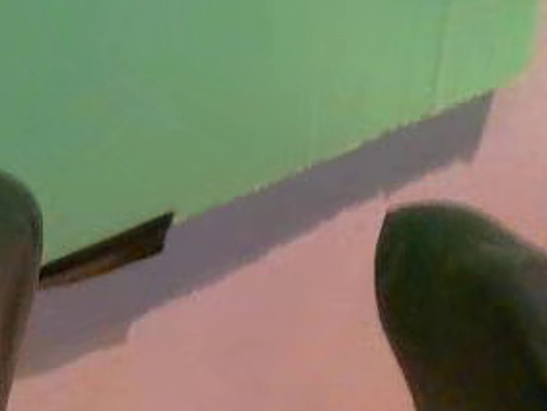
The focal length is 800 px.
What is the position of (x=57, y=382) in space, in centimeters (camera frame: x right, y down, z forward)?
(-8.4, 7.0, 30.6)

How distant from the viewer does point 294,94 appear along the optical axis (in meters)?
0.27

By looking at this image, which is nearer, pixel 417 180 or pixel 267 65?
pixel 267 65

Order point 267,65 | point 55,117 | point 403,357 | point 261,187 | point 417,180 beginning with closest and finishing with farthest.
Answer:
point 403,357 < point 55,117 < point 267,65 < point 261,187 < point 417,180

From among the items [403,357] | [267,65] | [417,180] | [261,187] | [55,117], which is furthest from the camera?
[417,180]

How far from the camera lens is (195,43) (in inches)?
9.24

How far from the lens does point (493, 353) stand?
0.08 meters

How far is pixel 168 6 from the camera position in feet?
0.73

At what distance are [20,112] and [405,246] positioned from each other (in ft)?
0.47

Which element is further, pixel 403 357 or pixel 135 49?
pixel 135 49

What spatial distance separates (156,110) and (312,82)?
0.06 metres

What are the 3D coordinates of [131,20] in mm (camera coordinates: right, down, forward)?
(-40, -51, 217)

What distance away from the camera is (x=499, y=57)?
339mm

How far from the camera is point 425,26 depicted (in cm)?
29.9

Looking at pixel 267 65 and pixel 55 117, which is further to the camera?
pixel 267 65

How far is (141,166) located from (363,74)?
0.09 m

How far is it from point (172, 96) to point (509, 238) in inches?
6.49

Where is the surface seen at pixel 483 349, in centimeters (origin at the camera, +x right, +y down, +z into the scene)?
(1.9, 1.3, 7.9)

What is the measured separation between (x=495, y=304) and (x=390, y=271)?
0.084ft

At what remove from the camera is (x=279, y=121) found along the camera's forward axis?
27.7 cm

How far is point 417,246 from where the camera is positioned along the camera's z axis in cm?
9.7

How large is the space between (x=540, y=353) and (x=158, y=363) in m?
0.28

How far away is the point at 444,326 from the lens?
8.8 cm
